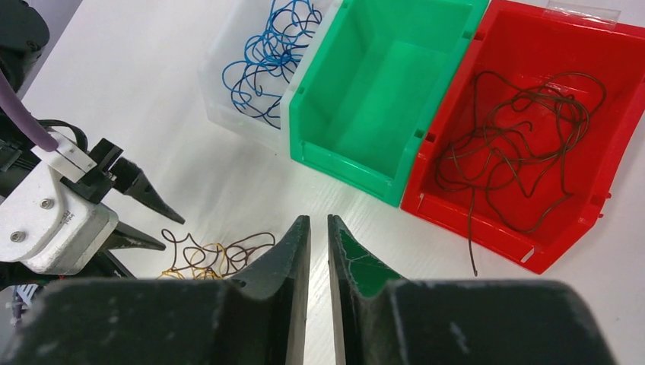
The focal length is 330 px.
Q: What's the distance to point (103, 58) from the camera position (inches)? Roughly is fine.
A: ~20 inches
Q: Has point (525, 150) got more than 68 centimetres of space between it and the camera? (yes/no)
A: no
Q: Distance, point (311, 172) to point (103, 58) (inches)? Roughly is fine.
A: ~16 inches
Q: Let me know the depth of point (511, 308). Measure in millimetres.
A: ~32 millimetres
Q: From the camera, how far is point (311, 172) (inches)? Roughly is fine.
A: ~14 inches
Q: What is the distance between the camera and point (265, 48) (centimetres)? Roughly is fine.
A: ~38 centimetres
